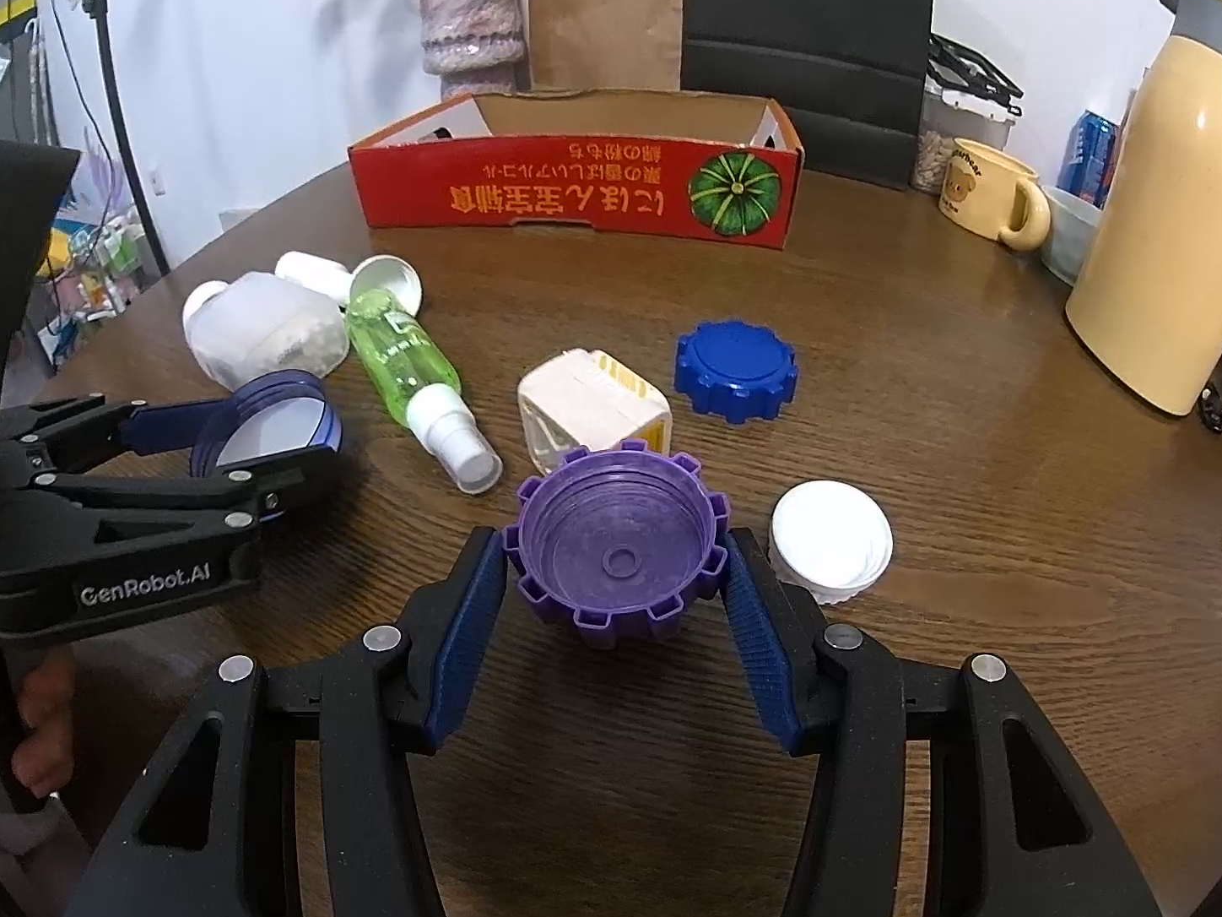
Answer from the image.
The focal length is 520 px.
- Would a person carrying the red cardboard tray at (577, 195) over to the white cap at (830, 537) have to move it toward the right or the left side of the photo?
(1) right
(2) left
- 1
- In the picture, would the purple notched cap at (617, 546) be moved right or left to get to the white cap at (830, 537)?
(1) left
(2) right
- 2
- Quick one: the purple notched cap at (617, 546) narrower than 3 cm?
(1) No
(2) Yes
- 1
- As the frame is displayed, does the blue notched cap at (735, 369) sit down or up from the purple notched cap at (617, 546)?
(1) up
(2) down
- 1
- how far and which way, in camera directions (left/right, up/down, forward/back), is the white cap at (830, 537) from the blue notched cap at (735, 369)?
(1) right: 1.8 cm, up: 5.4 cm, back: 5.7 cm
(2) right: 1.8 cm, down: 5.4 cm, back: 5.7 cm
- 2
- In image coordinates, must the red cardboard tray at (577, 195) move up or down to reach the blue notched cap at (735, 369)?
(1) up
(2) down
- 2
